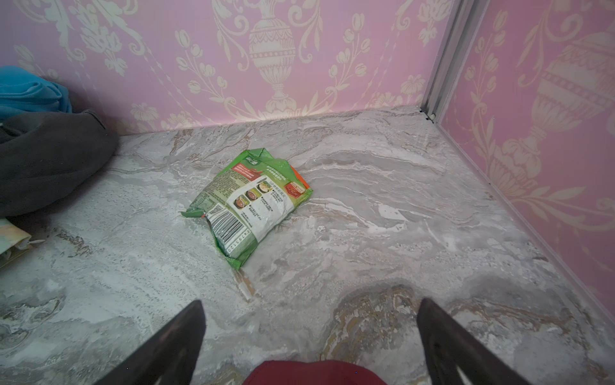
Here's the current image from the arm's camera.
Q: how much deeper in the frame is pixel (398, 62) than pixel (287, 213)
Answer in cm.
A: 14.3 centimeters
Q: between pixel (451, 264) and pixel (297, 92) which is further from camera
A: pixel (297, 92)
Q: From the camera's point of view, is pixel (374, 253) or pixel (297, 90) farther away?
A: pixel (297, 90)
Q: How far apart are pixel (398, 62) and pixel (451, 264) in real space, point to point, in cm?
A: 35.6 centimeters
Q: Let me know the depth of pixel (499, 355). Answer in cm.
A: 17.4 centimeters
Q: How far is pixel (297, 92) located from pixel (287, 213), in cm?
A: 26.7 centimeters
